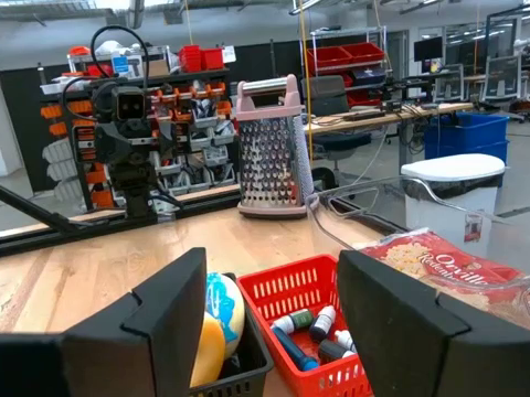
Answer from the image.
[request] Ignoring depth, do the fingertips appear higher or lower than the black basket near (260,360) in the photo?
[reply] higher
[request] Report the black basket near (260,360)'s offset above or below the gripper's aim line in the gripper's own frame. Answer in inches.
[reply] down by 6.2
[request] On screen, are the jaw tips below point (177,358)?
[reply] no
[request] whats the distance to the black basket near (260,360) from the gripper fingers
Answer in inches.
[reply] 7.8
